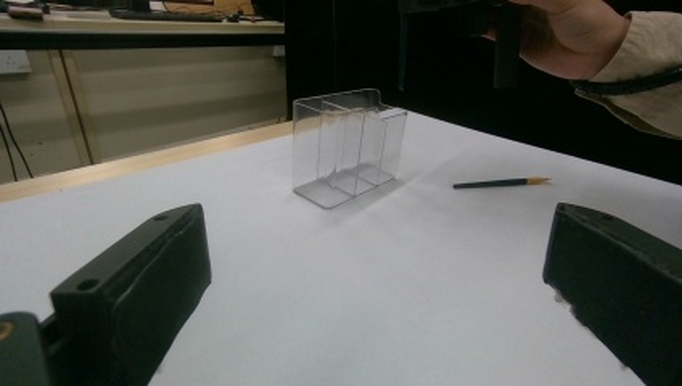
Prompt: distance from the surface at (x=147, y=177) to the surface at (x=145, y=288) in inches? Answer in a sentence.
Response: The surface at (x=147, y=177) and the surface at (x=145, y=288) sit about 14.7 in from each other.

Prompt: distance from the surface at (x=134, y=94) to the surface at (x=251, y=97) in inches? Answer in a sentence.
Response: The surface at (x=134, y=94) and the surface at (x=251, y=97) sit about 23.1 in from each other.

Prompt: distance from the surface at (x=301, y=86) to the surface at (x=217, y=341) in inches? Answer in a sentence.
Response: The surface at (x=301, y=86) and the surface at (x=217, y=341) sit about 53.8 in from each other.

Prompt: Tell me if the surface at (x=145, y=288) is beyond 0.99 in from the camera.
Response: yes

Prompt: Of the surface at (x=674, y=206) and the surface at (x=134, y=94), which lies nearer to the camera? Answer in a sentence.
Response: Comparing the surface at (x=674, y=206) with the surface at (x=134, y=94), the nearer to the camera is the surface at (x=674, y=206).

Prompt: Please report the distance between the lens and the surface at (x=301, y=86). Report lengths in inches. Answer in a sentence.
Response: The distance between the lens and the surface at (x=301, y=86) is 57.7 in.

